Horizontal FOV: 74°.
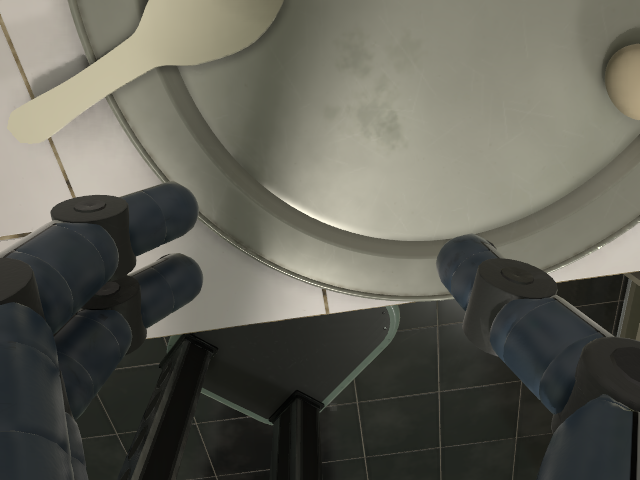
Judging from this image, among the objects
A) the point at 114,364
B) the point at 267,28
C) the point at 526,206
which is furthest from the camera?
the point at 526,206

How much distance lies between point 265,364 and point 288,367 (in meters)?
0.063

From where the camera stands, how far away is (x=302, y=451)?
40.99 inches

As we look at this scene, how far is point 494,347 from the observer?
10.0cm

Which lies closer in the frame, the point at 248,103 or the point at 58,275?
the point at 58,275

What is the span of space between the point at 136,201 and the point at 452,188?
31.4cm

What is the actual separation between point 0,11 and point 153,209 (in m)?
0.313

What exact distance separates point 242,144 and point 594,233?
31.6 centimetres

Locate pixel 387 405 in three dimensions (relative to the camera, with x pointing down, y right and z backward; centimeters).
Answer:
(61.6, 25.1, -159.2)

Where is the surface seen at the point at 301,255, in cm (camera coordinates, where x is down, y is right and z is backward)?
(1.4, -1.6, -37.8)

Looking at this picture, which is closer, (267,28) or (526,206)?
(267,28)

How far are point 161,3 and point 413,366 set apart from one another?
1.435 meters

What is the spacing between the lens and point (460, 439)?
1.688 metres

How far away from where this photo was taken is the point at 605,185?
0.367 m

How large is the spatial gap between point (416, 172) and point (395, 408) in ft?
4.683

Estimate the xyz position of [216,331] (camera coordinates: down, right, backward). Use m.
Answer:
(0.235, -0.265, -1.096)

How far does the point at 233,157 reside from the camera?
354mm

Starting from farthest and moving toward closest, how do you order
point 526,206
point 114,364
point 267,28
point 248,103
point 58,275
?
point 526,206 > point 248,103 > point 267,28 > point 114,364 > point 58,275

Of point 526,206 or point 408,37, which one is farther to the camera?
point 526,206

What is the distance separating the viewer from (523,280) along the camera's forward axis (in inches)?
4.02

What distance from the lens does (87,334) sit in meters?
0.095

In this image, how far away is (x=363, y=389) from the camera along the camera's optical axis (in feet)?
5.093

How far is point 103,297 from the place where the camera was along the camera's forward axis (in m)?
0.107
